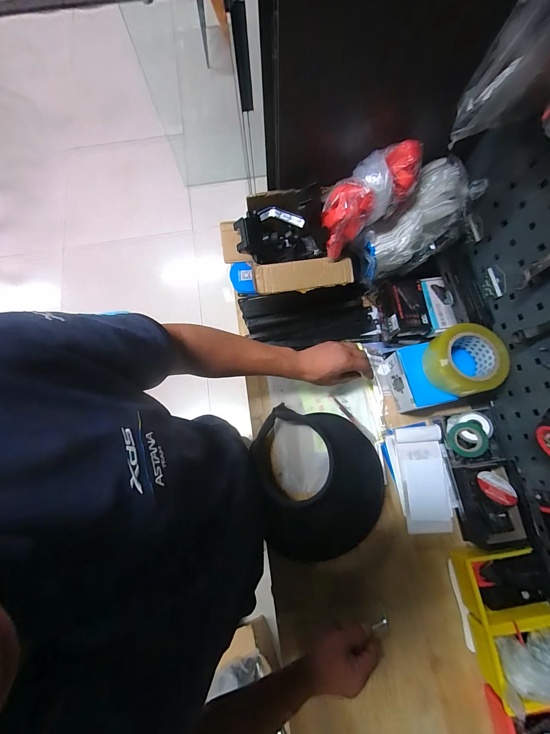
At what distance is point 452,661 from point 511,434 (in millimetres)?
405

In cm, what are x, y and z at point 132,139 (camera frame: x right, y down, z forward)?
(-89.8, -143.5, 186.9)

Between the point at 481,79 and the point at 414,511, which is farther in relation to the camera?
the point at 414,511

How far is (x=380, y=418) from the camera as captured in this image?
0.615 meters

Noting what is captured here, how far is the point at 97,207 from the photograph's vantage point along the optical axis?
1799 mm

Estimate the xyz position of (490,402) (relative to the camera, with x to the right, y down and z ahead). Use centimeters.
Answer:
(40.8, 6.7, 56.0)

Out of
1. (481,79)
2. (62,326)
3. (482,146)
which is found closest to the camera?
(62,326)

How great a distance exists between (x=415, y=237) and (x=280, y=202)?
0.834ft

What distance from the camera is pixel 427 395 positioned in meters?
0.544

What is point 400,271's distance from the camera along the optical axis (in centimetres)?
60.9

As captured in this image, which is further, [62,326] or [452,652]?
[452,652]

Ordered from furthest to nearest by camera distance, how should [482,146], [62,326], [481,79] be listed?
[482,146] > [481,79] > [62,326]

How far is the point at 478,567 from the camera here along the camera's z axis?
1.651 ft

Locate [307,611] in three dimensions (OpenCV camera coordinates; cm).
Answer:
(5.6, 42.8, 51.8)

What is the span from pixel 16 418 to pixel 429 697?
0.743m

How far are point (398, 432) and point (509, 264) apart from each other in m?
0.343

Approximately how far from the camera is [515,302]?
0.482 m

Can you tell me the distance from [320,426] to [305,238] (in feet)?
1.217

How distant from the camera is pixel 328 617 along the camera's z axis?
1.671 ft

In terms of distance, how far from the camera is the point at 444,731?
48.4 centimetres

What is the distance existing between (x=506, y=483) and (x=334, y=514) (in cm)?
31.7

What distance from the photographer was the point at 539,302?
0.439 metres

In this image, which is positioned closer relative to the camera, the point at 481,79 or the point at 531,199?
the point at 481,79
